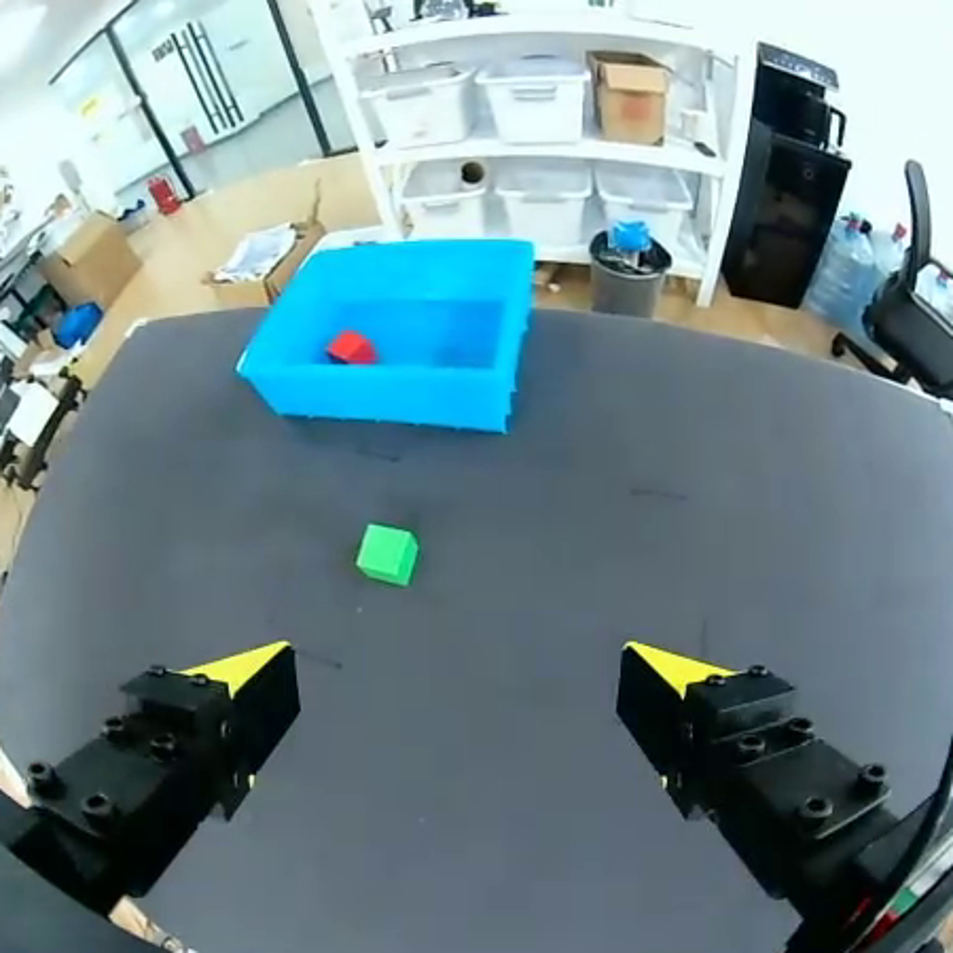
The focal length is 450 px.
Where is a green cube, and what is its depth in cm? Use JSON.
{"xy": [386, 560], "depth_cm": 27.7}
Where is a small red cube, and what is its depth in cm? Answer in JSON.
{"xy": [348, 348], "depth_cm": 36.3}
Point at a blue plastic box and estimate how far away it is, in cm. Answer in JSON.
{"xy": [443, 306], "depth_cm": 41.3}
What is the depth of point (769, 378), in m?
0.333
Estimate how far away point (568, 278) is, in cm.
144.4
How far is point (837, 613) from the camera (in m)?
0.237
